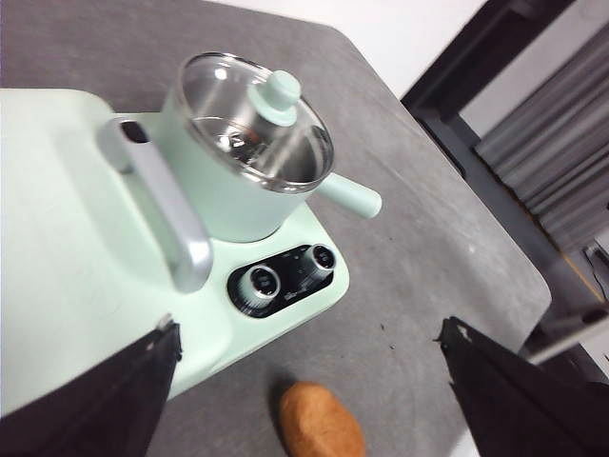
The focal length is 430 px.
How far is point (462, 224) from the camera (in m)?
0.824
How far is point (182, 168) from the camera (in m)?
0.354
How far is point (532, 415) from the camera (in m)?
0.079
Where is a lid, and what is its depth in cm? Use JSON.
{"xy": [245, 111], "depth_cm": 37.8}
